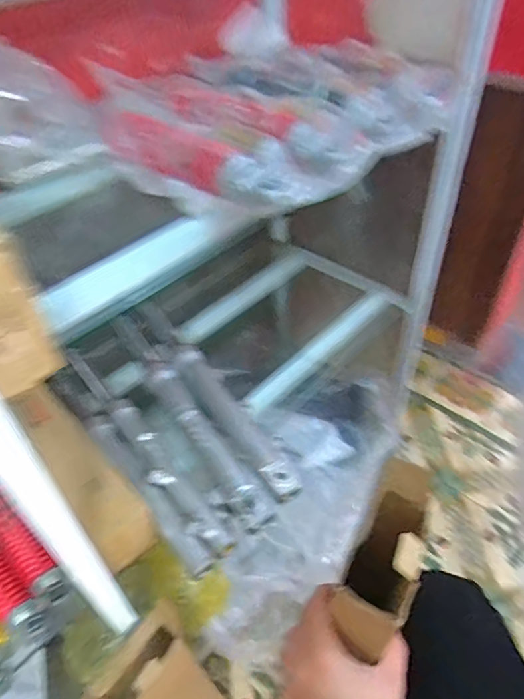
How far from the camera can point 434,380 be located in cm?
139.8

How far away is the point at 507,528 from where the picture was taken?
1.09m

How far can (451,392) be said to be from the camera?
1.38 meters

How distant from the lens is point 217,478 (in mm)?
669

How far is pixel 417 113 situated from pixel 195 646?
905 millimetres

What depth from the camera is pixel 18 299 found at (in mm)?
319

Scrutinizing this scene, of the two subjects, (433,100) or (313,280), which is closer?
(433,100)

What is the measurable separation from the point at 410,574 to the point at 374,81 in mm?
602

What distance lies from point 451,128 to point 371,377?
54.6 centimetres

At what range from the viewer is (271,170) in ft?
1.64

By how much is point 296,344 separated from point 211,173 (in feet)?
2.25

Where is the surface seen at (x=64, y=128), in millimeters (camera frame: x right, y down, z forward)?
(-227, -253, 562)

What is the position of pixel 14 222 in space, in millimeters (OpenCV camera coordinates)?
(-302, -154, 596)

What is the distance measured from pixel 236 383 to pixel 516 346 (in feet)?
2.83

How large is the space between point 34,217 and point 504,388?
1275 millimetres

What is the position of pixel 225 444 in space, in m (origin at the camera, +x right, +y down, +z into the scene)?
(-0.052, 0.136, 0.700)

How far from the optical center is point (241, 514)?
0.63 meters

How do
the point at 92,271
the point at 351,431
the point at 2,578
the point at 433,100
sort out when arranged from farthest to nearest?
the point at 351,431, the point at 433,100, the point at 2,578, the point at 92,271

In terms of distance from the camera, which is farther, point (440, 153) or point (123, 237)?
point (440, 153)

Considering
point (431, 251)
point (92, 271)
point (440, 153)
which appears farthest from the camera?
point (431, 251)

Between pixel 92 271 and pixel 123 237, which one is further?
pixel 123 237

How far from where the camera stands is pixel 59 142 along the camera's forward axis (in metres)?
0.57

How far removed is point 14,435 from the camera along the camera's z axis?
0.36 m
